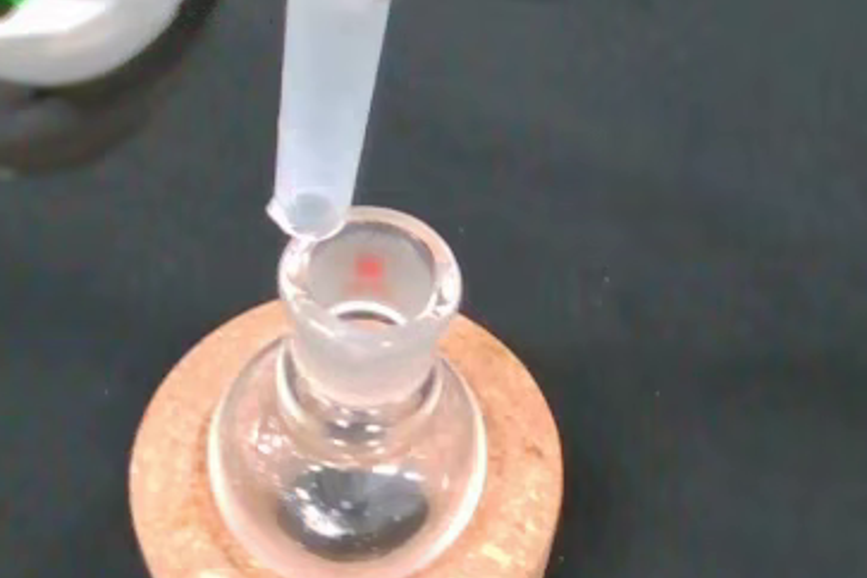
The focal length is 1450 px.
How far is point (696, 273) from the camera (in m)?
0.334
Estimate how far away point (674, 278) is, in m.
0.332
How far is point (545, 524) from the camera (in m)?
0.271
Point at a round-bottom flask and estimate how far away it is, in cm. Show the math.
Position in the image: (349, 435)
Opposite edges: (257, 357), (483, 455)
Span in pixels = √((483 − 257)² + (455 − 357)²) = 246 px
Physical span ≈ 4.4 cm
Depth = focal length × physical span / span in pixels = 1450 × 4.4 / 246 = 25.9 cm
